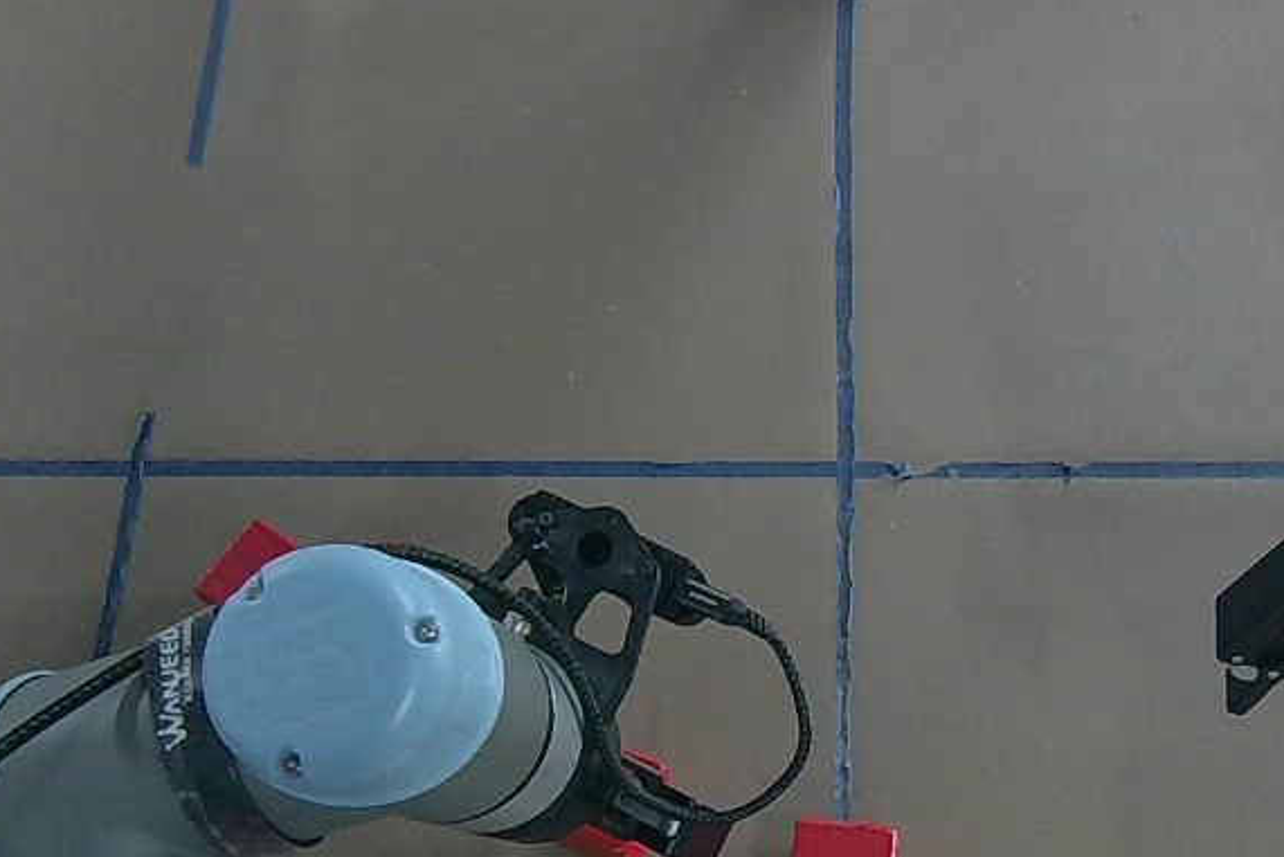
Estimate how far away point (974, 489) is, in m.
0.896
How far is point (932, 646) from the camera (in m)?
0.860
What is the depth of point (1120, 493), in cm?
89.2
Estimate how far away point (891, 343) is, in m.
0.931
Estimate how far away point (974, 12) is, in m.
1.019
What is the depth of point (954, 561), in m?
0.883
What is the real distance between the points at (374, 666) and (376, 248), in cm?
57.5
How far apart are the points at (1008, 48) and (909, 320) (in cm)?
21.4
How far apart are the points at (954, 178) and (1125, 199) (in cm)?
10.6
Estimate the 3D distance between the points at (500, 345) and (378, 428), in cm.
8.6
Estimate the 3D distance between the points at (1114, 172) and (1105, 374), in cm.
14.2
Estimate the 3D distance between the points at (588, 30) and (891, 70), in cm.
19.8
